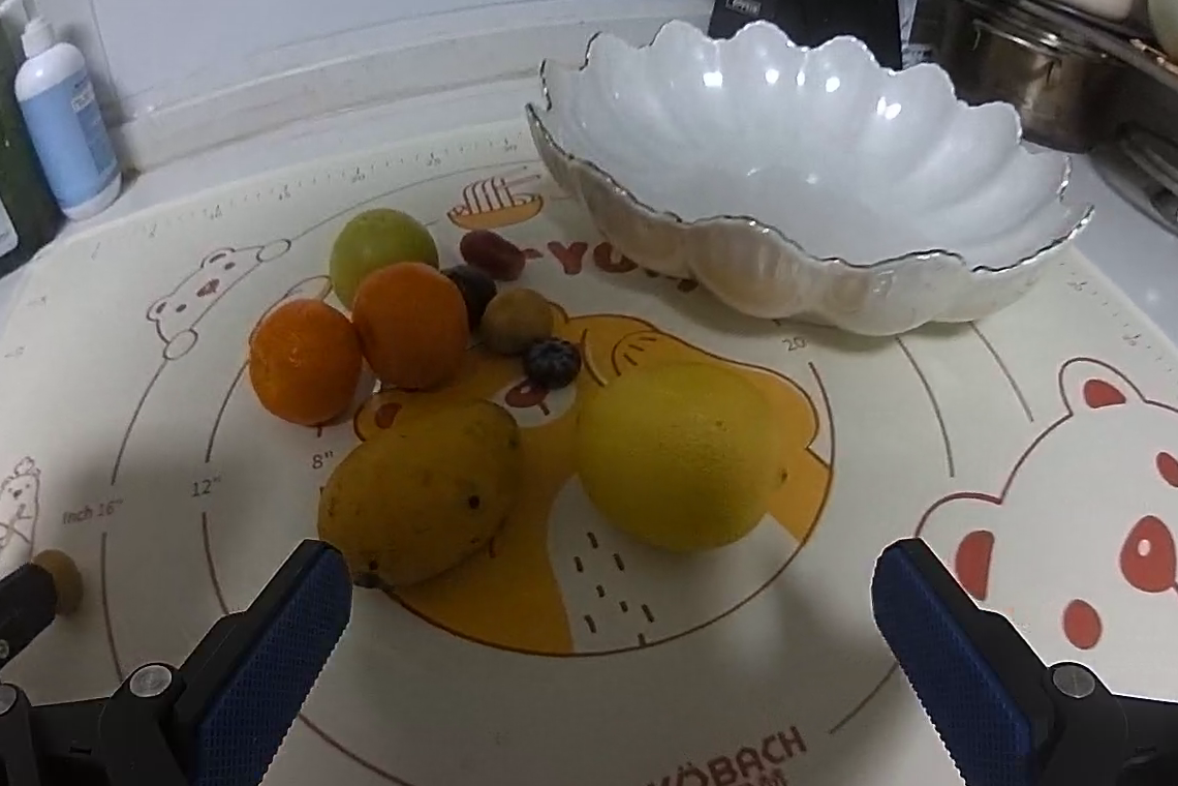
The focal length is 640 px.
Operator: From this photo, how wide is the yellow lemon located at 679,447 (millimetres)? Return JSON.
Robot: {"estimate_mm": 59}
Operator: Which has the lower depth value, the yellow lemon located at 679,447 or the scalloped white ceramic bowl? Return JSON.
Robot: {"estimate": "yellow lemon"}
